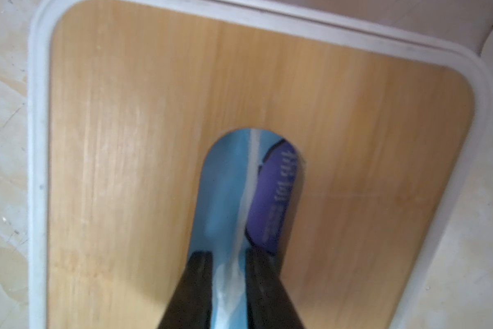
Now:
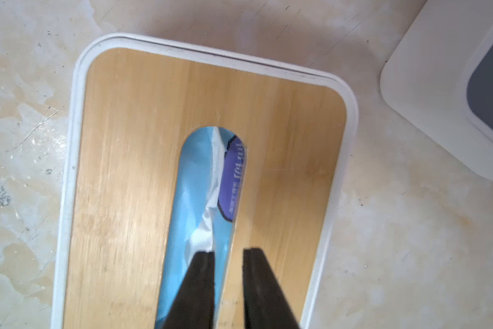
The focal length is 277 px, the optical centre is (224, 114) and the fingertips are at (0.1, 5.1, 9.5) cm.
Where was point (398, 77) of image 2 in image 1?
out of view
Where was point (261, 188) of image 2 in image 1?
[323, 220]
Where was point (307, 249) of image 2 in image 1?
[383, 303]
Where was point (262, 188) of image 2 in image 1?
[325, 221]
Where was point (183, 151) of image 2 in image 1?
[206, 164]
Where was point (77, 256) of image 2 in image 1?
[58, 302]
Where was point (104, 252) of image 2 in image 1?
[96, 297]
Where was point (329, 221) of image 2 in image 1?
[423, 268]
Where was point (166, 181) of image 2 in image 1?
[180, 208]
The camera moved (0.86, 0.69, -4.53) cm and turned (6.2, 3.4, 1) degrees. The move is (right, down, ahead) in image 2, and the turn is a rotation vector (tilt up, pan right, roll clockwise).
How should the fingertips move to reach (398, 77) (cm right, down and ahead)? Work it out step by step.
In image 1: out of view, so can't triangulate
Depth ≈ 16.9 cm
Right of the camera ≈ 10.6 cm
Down from the camera ≈ -2.1 cm
Offset = (right, down, depth) − fingertips = (10.6, -2.1, 16.9) − (0.1, 5.1, 9.5) = (10.5, -7.2, 7.4) cm
Is that point where the fingertips would close? no
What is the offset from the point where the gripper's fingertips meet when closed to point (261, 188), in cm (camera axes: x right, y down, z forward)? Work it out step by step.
In image 1: (323, 220)
Lens distortion: small
Corrected for the turn = (323, 220) rotated by (-6.2, -3.4, -1) degrees = (311, 252)
Disparity in y = 252 − 188 = 64 px
Pixels from centre = 252 − 114 = 138 px
Depth = (focal length × move down − pixels from centre × move ahead) ÷ disparity = (277 × 0.69 − 138 × (-4.53)) ÷ 64 = (191.13 − (-625.14)) ÷ 64 = 816.27 ÷ 64 = 12.8 cm
Right of the camera ≈ 1.7 cm
Down from the camera ≈ 3.2 cm
Offset = (right, down, depth) − fingertips = (1.7, 3.2, 12.8) − (0.1, 5.1, 9.5) = (1.6, -1.9, 3.3) cm
Is that point where the fingertips would close? no
